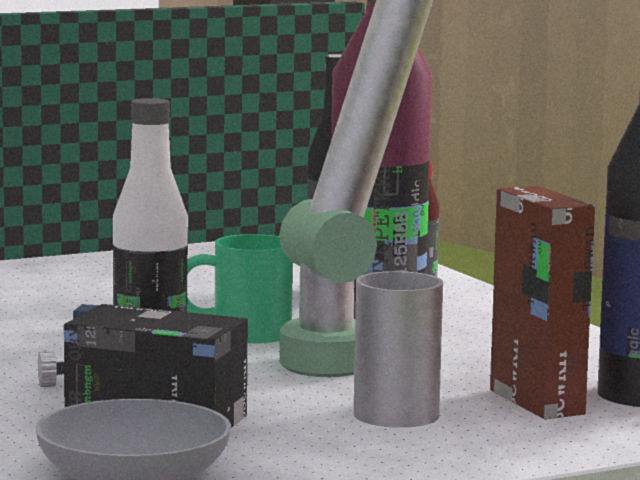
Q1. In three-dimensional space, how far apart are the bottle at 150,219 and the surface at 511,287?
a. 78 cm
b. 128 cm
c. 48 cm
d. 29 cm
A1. d

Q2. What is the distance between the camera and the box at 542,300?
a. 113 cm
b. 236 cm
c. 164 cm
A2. c

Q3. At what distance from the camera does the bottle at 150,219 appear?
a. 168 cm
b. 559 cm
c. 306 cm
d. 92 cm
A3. a

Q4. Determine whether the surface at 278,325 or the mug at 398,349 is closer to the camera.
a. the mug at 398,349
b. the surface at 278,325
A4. a

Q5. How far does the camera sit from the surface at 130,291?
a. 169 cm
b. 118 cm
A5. a

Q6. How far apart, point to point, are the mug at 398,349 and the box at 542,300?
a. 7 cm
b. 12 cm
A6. b

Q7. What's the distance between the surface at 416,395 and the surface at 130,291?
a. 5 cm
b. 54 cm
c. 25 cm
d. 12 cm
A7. c

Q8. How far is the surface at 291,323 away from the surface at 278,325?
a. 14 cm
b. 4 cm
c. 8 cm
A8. c

